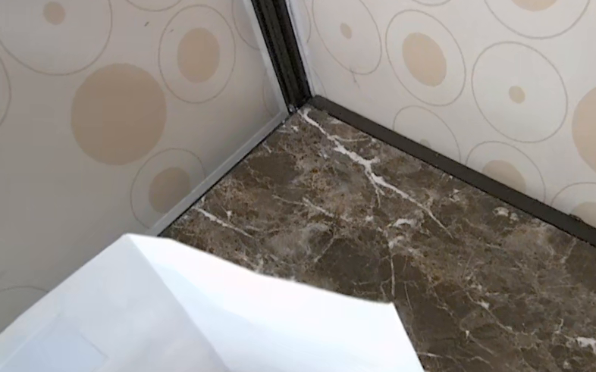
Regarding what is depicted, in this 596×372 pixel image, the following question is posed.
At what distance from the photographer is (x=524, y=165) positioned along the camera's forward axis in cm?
53.1

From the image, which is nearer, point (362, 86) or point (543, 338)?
point (543, 338)

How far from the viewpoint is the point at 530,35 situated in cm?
44.2

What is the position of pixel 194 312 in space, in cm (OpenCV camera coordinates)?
(-4.7, 5.7, 24.8)

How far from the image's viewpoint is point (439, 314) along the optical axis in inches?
18.19

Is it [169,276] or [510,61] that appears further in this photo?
[510,61]

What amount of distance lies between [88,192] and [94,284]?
426 mm

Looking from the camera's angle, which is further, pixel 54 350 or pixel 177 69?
pixel 177 69

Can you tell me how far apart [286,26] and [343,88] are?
10.0 centimetres

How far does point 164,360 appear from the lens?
0.25m

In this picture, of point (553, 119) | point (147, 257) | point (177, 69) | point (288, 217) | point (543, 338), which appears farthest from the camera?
point (177, 69)

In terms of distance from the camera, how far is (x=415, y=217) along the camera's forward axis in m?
0.54

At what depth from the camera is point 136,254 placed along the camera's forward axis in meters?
0.23

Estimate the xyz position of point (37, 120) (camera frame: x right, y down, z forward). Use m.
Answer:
(-0.241, -0.053, 0.556)

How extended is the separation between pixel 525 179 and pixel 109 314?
461 millimetres

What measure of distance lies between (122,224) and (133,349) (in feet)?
1.47

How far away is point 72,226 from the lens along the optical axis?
616 millimetres

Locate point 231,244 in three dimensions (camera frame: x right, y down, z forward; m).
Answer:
(-0.069, 0.064, 0.586)

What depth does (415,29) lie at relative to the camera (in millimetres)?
541

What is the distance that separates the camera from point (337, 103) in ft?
2.38

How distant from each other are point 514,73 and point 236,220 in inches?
13.21

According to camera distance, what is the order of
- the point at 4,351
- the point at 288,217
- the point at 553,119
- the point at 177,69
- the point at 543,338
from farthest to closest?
the point at 177,69, the point at 288,217, the point at 553,119, the point at 543,338, the point at 4,351

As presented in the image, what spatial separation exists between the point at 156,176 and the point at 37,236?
141 millimetres
